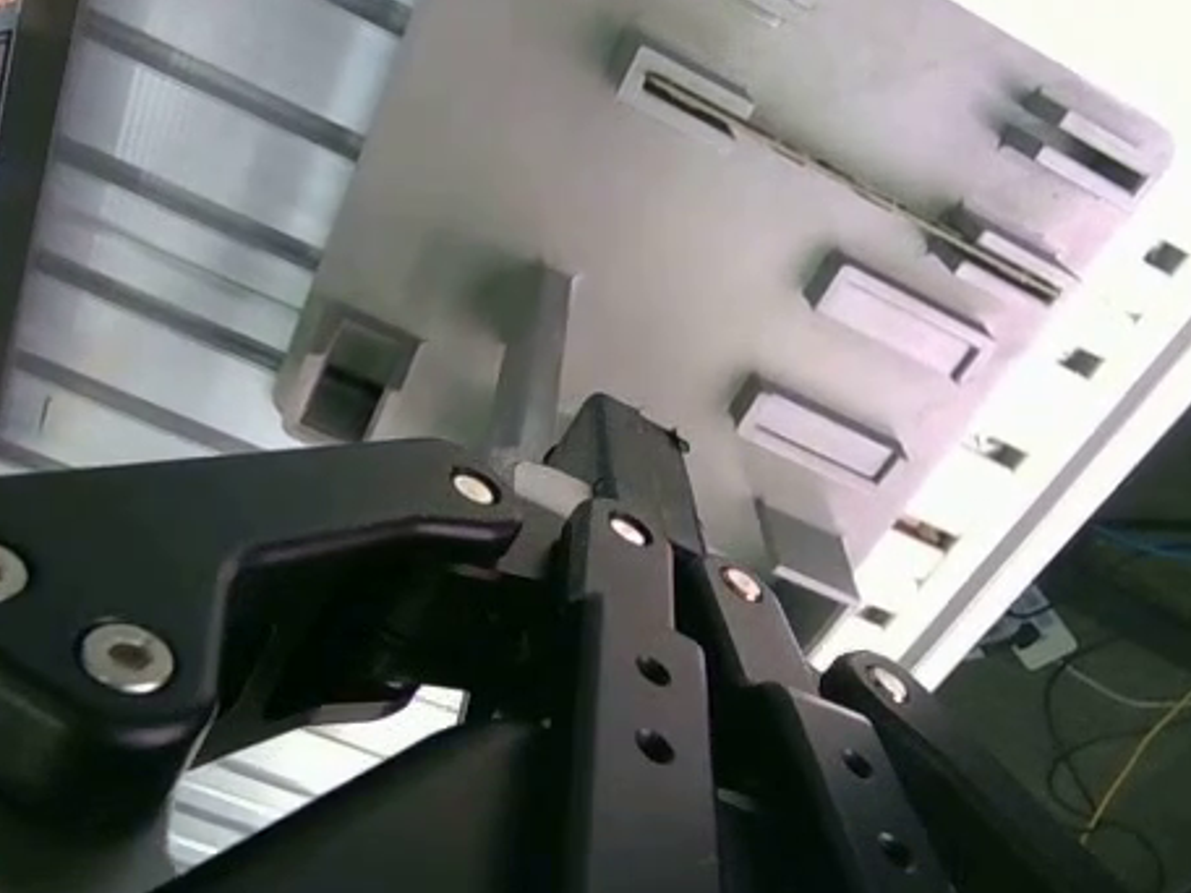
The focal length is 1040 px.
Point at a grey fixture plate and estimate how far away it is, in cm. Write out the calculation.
Pixel: (508, 160)
Edge pixels: (383, 106), (1024, 346)
Apparent span = sqrt((1024 - 383)^2 + (346 - 106)^2) = 684 px
Real span ≈ 21.5 cm
Distance = focal length * real span / apparent span = 1040 * 21.5 / 684 = 32.7 cm
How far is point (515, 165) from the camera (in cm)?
31.1
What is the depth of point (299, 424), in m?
0.318
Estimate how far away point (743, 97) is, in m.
0.277
